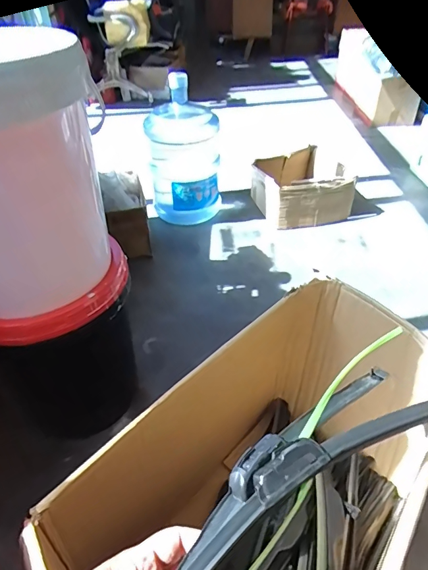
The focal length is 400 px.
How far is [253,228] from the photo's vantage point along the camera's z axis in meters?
1.436

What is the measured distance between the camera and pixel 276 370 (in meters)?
0.727

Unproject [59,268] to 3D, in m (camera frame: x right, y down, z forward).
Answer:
(-0.444, -0.048, 1.156)

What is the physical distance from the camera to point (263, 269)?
4.057 feet

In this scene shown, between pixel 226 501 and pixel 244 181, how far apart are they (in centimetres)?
142.9

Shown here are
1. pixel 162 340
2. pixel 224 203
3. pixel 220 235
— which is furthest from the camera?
pixel 224 203

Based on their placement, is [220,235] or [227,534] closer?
[227,534]

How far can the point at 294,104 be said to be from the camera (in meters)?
2.555

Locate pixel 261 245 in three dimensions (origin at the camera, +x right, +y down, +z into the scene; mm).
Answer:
(160, -133, 1368)

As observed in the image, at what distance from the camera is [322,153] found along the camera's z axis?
1549 millimetres

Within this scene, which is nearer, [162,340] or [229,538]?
[229,538]

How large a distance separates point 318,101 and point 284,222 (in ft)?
5.193

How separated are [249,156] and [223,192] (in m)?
0.169

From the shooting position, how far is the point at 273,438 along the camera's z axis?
13.70 inches

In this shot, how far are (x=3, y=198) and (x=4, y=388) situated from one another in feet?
1.212

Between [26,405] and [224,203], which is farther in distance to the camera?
[224,203]

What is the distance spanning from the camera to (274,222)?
56.53 inches

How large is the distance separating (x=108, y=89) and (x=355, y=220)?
1984 millimetres

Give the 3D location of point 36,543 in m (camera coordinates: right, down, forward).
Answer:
(-0.162, 0.236, 0.367)

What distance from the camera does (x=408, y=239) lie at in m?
1.348

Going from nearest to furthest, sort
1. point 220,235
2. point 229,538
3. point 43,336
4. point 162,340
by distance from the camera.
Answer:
point 229,538, point 43,336, point 162,340, point 220,235

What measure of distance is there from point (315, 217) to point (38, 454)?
3.586 ft

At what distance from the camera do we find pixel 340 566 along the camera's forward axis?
17.89 inches
